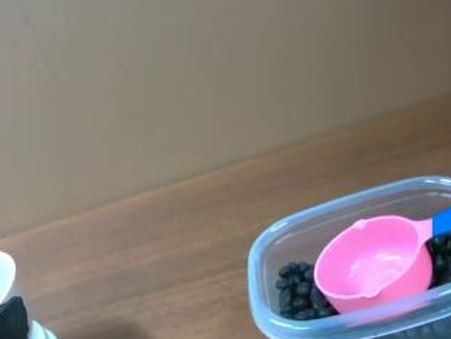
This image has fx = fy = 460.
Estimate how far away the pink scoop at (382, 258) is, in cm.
29.2
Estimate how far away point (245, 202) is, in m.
0.531
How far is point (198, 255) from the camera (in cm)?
46.6
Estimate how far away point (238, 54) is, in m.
0.583
